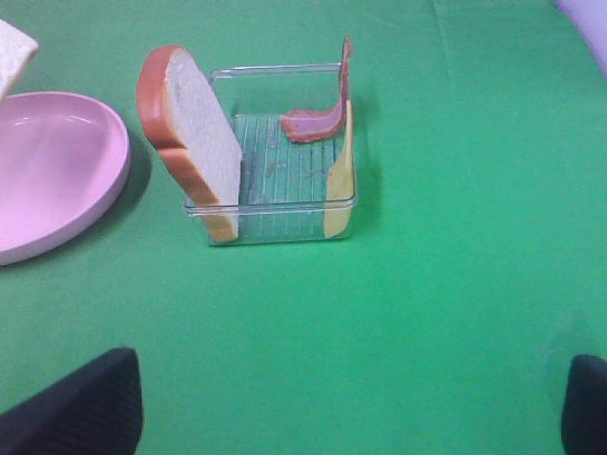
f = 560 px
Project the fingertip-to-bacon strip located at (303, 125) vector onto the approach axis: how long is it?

about 44.7 cm

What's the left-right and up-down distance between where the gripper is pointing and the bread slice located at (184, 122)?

11.4 cm to the left, 1.4 cm up

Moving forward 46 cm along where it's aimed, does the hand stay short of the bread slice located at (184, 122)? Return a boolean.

false

